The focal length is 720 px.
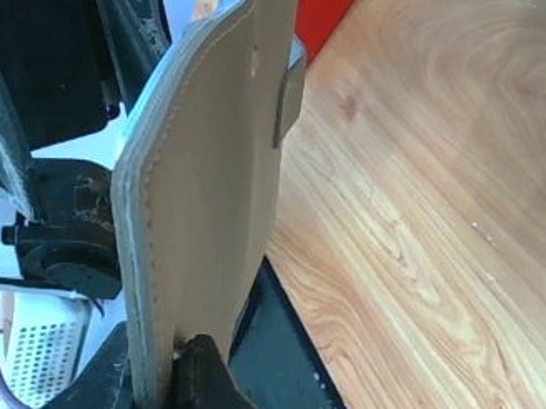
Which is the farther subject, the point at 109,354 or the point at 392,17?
the point at 392,17

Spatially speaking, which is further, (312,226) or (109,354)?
(312,226)

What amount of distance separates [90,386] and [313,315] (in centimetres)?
30.5

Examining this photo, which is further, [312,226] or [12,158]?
[312,226]

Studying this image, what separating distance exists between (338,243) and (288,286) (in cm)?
5.8

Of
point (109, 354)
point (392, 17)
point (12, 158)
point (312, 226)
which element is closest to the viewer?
point (109, 354)

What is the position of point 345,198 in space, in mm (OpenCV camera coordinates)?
(37, -3, 389)

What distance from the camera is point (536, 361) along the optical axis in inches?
10.06

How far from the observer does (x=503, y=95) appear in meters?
0.293

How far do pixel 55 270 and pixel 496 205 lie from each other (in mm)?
294

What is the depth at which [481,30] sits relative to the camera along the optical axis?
1.017ft

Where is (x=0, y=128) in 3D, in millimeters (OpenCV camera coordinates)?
(-69, -19, 175)

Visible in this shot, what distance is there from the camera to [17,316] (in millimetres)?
897

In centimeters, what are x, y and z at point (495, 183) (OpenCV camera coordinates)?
(8.5, -0.7, 28.8)

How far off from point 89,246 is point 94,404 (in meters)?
0.379

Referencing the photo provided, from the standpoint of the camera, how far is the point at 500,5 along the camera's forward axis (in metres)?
0.303

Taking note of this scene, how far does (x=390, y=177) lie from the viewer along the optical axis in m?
0.355

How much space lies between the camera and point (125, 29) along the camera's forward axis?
0.197m

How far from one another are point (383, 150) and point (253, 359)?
170 mm

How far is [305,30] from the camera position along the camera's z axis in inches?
16.55

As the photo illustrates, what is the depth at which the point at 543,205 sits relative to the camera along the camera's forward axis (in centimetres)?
26.5

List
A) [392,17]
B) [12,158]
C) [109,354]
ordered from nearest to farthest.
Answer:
[109,354] → [12,158] → [392,17]
